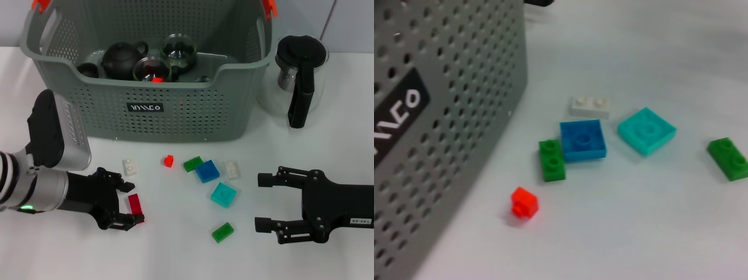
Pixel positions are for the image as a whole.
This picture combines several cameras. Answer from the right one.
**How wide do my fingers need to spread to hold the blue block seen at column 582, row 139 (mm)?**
32 millimeters.

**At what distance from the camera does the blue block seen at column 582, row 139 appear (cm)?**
27.1 centimeters.

